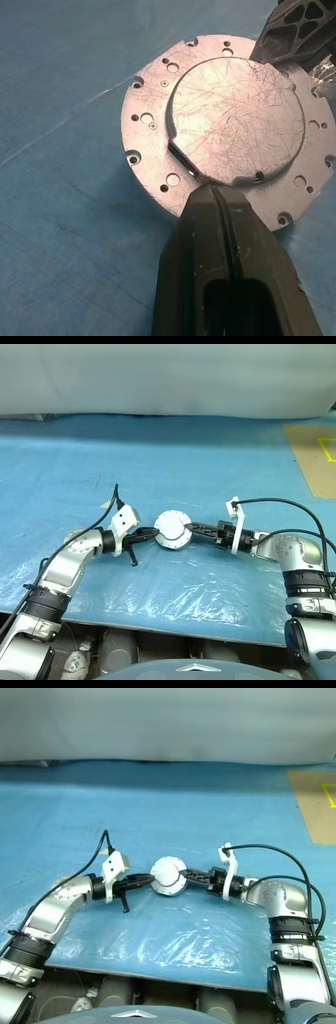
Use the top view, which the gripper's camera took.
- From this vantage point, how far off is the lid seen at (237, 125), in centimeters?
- Maybe 11 cm.
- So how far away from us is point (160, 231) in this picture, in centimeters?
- Roughly 13 cm from the viewpoint.
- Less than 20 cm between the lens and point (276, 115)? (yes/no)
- Yes
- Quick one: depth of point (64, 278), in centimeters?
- I'd say 12 cm.
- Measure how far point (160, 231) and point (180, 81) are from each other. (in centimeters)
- Roughly 7 cm.
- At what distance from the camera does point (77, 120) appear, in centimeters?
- 18 cm from the camera.
